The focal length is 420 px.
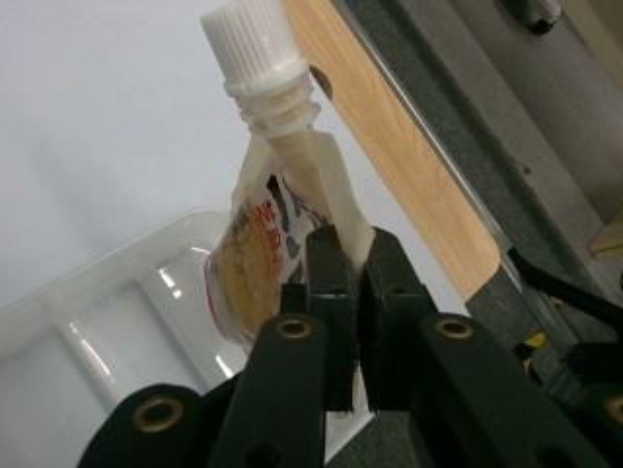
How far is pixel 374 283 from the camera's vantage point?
8.2 centimetres

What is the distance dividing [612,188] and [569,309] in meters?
0.543

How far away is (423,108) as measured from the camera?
127.1 centimetres

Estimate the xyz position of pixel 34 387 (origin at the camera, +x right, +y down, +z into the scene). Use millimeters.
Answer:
(-159, 88, 241)

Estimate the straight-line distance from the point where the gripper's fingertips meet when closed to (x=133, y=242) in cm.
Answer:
21.2

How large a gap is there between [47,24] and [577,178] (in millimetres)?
1579

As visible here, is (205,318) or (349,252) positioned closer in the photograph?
(349,252)

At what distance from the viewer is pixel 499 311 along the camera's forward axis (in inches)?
46.18

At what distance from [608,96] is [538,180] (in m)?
0.618

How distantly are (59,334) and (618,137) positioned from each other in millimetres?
1917

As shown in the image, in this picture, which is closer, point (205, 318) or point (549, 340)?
point (205, 318)

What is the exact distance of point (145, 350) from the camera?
0.878 feet

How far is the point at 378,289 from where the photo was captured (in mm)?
79

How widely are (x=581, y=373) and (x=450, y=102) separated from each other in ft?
2.881

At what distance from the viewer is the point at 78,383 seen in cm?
25.0

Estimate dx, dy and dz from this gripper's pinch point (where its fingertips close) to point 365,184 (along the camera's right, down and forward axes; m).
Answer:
(0.037, -0.049, 0.251)

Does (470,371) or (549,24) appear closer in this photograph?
(470,371)

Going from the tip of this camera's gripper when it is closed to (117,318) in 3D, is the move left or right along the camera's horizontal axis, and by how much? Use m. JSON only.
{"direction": "left", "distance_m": 0.131}

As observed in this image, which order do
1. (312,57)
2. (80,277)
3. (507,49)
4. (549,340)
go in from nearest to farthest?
(80,277) < (312,57) < (549,340) < (507,49)

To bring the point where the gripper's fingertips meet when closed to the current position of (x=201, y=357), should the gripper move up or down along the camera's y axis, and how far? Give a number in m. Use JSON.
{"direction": "down", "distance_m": 0.075}

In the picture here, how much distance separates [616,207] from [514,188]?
0.462 m

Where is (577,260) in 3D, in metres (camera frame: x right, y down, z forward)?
(0.840, 0.083, 1.331)

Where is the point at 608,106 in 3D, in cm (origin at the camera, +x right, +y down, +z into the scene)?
(114.2, -49.1, 161.6)

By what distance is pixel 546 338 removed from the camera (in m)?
1.200

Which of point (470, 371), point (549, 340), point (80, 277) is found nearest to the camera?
point (470, 371)

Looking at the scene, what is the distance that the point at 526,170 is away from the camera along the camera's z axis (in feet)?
4.447

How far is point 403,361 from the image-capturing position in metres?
0.078
